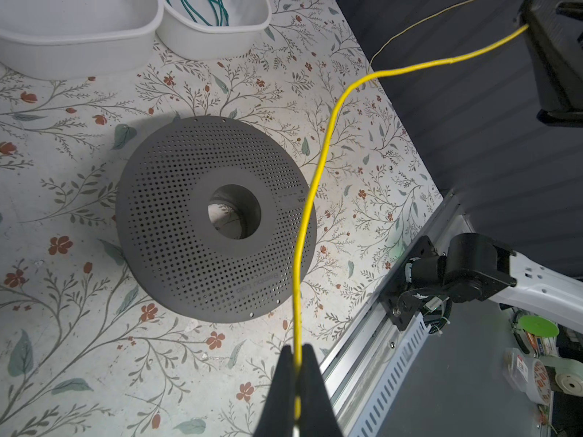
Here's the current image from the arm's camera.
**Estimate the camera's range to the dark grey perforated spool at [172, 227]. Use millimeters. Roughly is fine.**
216 mm

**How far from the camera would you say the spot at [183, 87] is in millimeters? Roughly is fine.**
328 mm

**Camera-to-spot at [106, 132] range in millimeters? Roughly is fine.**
269 mm

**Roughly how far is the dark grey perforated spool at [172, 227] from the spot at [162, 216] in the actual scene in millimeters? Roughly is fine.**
12 mm

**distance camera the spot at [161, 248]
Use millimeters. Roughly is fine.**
208 mm

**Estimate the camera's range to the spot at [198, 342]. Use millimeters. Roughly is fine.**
262 mm

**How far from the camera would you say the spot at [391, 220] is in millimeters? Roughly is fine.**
482 mm

